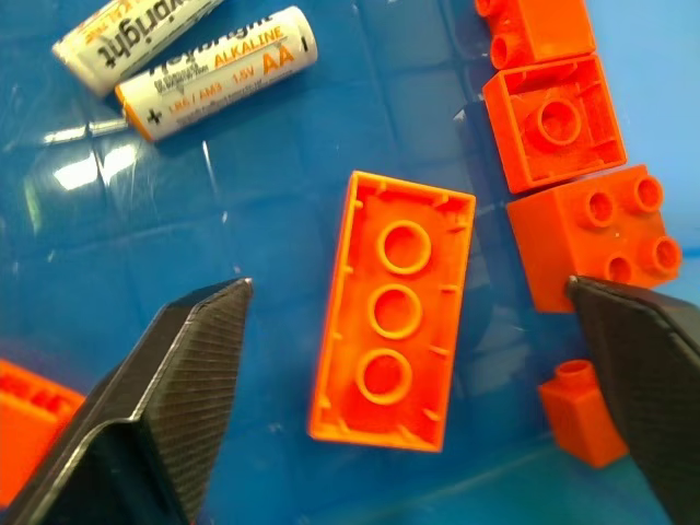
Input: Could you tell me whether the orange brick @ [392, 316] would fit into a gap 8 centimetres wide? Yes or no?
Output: Yes
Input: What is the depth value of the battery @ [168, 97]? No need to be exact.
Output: 11 centimetres from the camera.
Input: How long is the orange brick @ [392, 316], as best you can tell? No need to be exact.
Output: I'd say 7 centimetres.
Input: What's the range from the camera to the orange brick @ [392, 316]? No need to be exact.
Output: The camera is 11 centimetres from the orange brick @ [392, 316].
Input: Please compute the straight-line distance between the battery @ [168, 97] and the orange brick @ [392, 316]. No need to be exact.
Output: roughly 8 centimetres
